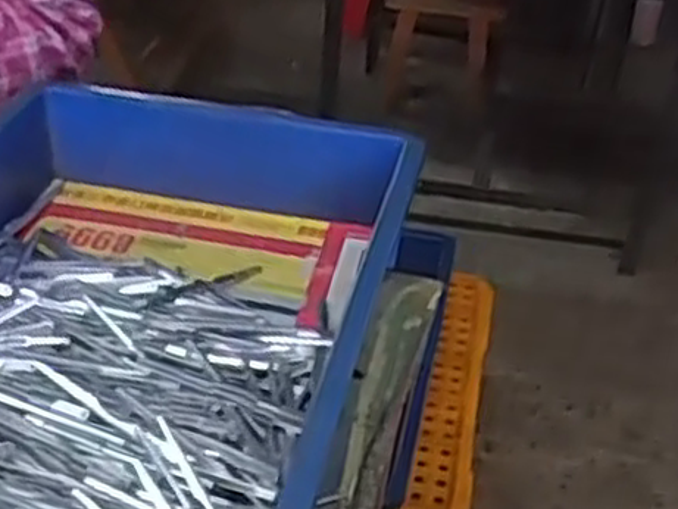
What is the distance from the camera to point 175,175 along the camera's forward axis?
791 millimetres

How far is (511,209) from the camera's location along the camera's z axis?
1.647 meters

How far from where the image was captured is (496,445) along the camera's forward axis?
4.340ft

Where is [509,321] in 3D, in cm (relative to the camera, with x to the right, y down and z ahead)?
(23.6, 9.5, 146.6)

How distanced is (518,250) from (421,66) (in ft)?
1.997

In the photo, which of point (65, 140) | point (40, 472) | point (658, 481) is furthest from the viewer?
point (658, 481)

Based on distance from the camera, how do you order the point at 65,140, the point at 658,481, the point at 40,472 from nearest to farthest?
the point at 40,472, the point at 65,140, the point at 658,481

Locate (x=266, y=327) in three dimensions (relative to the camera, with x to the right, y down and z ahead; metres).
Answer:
(-0.043, 0.044, 0.621)

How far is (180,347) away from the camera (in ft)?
1.900

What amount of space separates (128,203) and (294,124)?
136 millimetres

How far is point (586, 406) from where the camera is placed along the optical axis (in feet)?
4.540

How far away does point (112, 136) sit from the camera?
2.501 feet

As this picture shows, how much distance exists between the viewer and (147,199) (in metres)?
0.749

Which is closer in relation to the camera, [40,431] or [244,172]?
[40,431]

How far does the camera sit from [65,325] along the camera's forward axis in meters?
0.582

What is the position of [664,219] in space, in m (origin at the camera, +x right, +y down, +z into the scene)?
(0.500, -0.050, 1.652)

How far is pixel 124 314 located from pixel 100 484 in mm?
151

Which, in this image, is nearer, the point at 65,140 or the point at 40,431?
the point at 40,431

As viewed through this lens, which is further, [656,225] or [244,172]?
[656,225]

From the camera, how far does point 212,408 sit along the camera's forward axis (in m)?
0.534

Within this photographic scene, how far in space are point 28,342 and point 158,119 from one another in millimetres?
234

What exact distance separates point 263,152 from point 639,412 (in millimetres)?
820

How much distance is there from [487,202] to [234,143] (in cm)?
95.3
